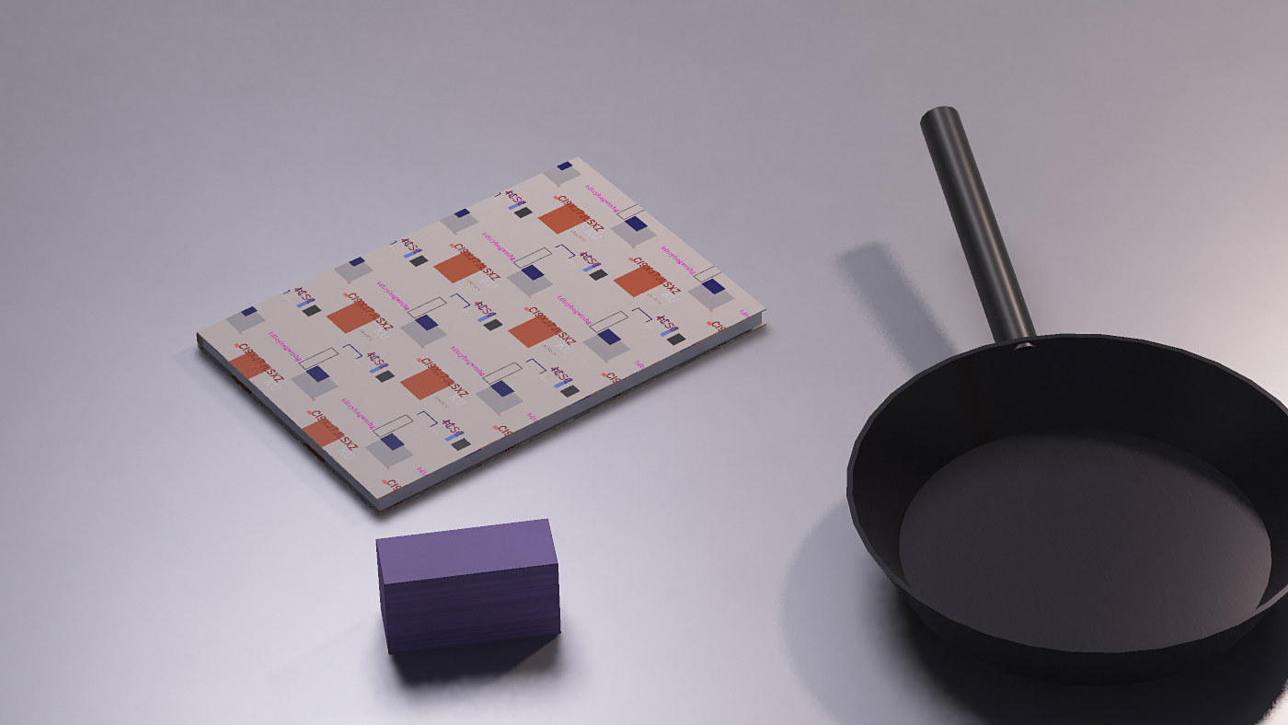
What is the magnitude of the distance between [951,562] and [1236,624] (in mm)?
164

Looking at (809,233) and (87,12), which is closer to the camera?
(809,233)

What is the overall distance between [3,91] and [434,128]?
25.1 cm

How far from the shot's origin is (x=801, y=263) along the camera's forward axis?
248.0 cm

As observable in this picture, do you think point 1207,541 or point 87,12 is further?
point 87,12

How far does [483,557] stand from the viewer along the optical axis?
223.1cm

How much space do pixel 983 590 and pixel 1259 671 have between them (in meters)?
0.142

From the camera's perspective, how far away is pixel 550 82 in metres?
2.612

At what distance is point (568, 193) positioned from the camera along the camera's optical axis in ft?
8.243

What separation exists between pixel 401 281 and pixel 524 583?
0.919 feet

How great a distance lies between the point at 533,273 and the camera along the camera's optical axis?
245.9 centimetres

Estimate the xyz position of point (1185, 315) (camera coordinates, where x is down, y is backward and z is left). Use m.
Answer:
(-0.025, -2.440, -0.289)

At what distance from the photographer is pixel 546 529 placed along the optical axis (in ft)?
7.369

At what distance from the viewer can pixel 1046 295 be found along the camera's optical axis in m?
2.455

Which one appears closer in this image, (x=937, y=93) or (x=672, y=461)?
(x=672, y=461)

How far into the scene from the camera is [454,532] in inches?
88.41

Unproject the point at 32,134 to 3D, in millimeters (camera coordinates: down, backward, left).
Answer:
(-128, -2581, 345)
